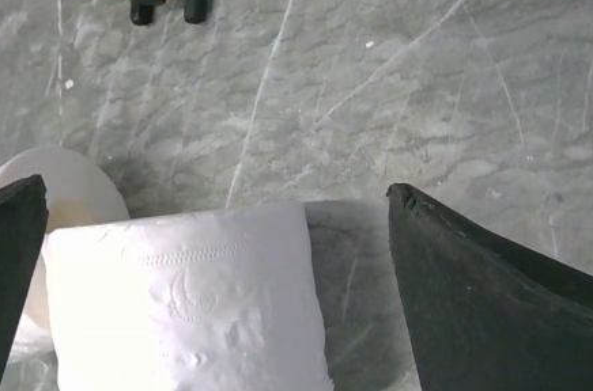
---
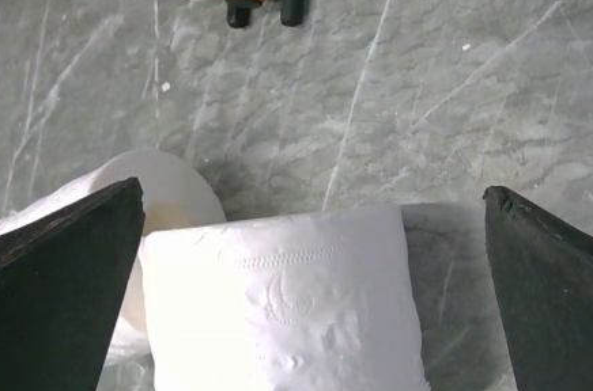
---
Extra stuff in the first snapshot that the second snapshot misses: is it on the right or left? right
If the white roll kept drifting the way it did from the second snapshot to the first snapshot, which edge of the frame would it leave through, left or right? left
